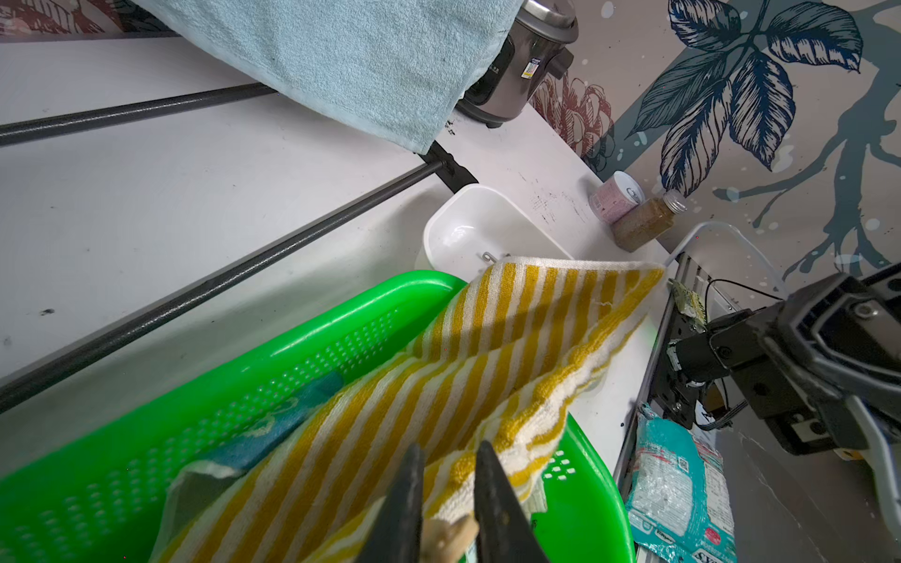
In the direction the gripper is pointing, how far off is the teal towel at (377,63)?
(A) 104.8 cm
(B) 29.7 cm
(C) 55.8 cm
Answer:
B
Compared with the jaws, is the yellow-and-white striped towel at (523,338) on the left or the right?
(A) right
(B) left
Answer:
A
What is the two-direction offset between the gripper axis and the teal towel at (377,63)?
(A) 6.9 cm to the right; 12.1 cm down
(B) 6.9 cm to the left; 12.1 cm up
(C) 6.9 cm to the right; 12.1 cm up
(D) 6.9 cm to the left; 12.1 cm down
Answer:
B
What is the forward (approach-axis) distance from the jaw tips to the yellow-and-white striped towel at (523,338)?
(A) 5.5 cm
(B) 11.7 cm
Answer:
B
